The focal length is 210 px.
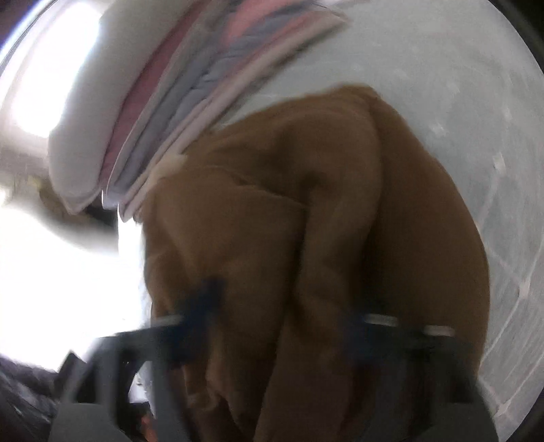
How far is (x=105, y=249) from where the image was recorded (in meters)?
1.616

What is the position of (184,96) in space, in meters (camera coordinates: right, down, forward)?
(-0.214, -0.310, 0.404)

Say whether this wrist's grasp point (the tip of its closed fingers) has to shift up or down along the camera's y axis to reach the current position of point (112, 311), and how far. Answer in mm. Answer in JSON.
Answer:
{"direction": "down", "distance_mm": 606}

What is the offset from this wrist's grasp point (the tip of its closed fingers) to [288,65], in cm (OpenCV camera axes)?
(2.7, -33.3, 17.9)

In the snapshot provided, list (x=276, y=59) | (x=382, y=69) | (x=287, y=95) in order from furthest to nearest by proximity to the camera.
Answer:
(x=276, y=59) > (x=287, y=95) > (x=382, y=69)

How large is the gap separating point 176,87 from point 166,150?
0.547 ft

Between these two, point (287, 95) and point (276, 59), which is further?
point (276, 59)

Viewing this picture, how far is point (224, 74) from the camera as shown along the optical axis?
0.369m

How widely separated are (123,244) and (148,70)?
0.688 m

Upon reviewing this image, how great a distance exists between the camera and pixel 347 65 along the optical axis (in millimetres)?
219

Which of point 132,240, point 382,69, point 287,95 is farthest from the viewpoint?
point 132,240

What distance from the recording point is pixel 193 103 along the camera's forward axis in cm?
41.0

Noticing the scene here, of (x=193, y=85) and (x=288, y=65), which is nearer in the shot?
(x=288, y=65)

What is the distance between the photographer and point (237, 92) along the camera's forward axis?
39.0cm

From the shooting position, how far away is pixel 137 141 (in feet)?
1.524

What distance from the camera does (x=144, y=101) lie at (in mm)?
381

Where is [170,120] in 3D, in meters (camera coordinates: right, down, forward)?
(-0.264, -0.268, 0.443)

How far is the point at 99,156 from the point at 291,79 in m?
0.588

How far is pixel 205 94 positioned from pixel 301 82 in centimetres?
25.2

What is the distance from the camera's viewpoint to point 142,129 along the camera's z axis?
44.0cm

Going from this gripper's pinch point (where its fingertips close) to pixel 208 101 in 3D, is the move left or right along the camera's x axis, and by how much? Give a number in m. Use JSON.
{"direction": "left", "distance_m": 0.148}

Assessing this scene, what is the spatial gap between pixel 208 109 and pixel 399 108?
1.273ft

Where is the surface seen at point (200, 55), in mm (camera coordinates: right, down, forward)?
(-164, -382, 335)

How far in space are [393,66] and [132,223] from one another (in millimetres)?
906

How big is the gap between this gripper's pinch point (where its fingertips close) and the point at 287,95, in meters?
0.276

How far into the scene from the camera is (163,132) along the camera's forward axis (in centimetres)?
46.1

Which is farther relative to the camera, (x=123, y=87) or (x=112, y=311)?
(x=112, y=311)
